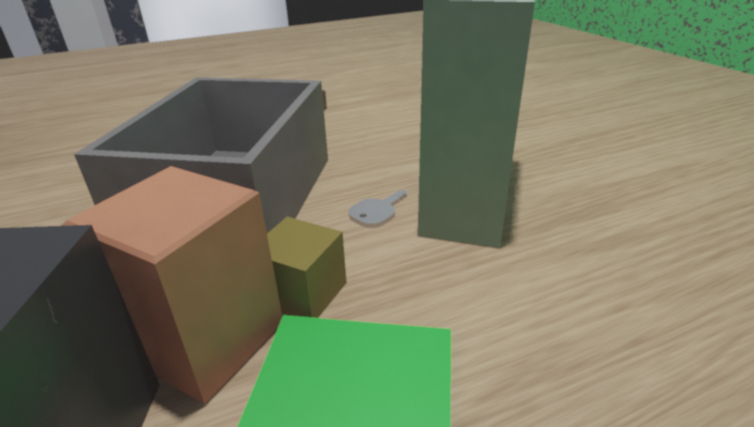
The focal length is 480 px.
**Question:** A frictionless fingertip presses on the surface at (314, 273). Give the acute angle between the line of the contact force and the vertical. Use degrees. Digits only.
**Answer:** 90

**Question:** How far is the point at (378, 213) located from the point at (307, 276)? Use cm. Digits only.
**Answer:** 9

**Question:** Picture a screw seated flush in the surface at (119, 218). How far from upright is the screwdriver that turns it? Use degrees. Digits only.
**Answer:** 0

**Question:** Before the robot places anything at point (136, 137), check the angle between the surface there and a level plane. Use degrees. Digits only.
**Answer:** 90

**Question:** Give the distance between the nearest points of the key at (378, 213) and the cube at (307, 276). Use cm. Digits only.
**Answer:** 4

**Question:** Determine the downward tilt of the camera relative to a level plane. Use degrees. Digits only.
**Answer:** 33

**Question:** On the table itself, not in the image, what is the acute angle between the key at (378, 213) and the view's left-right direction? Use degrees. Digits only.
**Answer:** 48

